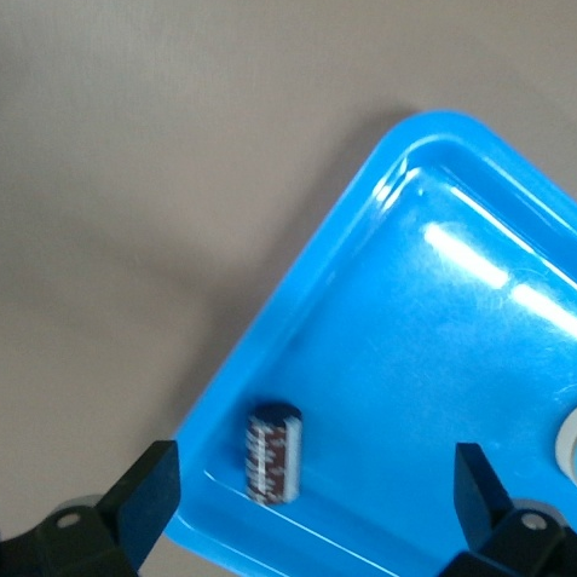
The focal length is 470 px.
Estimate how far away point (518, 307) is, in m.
0.27
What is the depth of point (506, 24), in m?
0.24
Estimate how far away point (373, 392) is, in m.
0.27
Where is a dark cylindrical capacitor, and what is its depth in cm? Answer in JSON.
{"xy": [273, 438], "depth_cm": 24.0}
